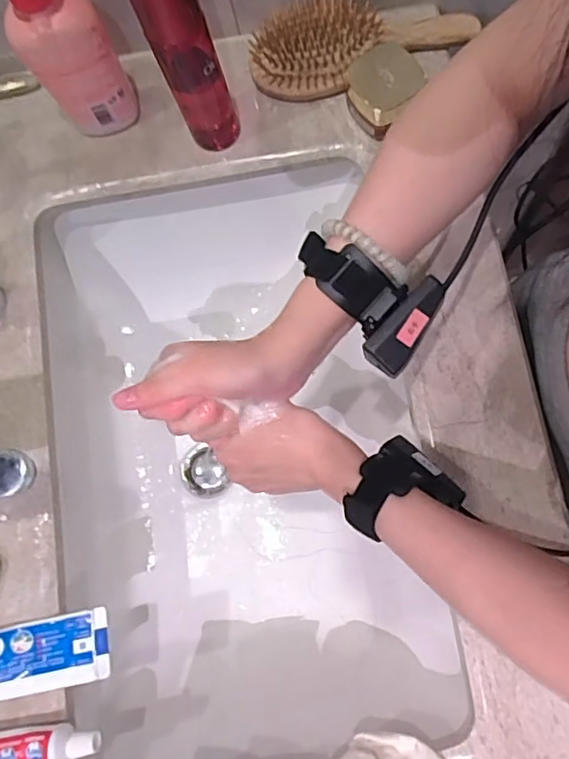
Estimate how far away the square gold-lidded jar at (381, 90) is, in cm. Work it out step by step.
Opposite edges: (412, 54), (357, 123)
True size ≈ 8.0 cm
Size in the image = √((412 − 357)² + (123 − 54)²) = 88 px
Focal length ≈ 570 px
Distance from the camera = focal length × true size / size in the image = 570 × 8.0 / 88 = 51.8 cm
